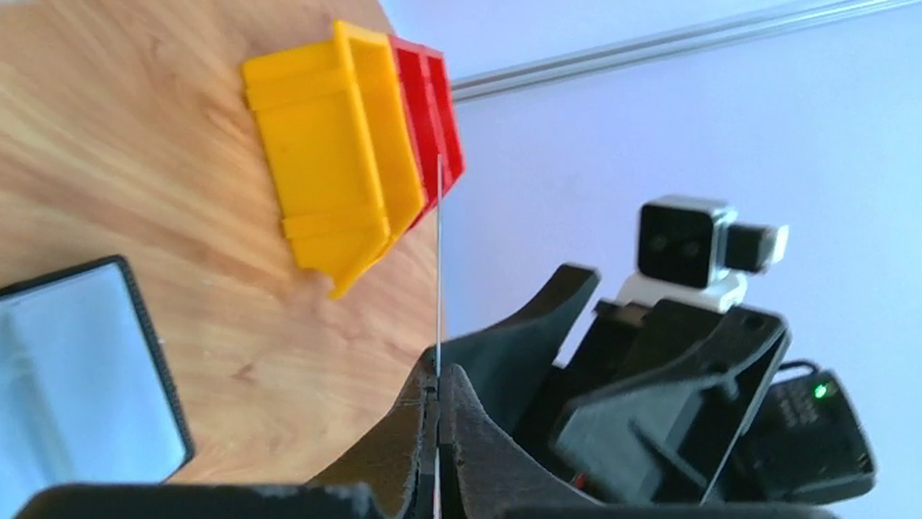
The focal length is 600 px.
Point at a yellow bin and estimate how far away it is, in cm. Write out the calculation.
Location: (324, 100)
Opposite edges: (310, 44), (371, 262)
Span in pixels = √((371 − 310)² + (262 − 44)²) = 226 px
Actual span ≈ 14.6 cm
Distance from the camera = focal length × actual span / span in pixels = 600 × 14.6 / 226 = 38.8 cm
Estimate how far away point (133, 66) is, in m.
0.30
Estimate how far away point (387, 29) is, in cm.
78.1
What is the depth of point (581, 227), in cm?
88.8
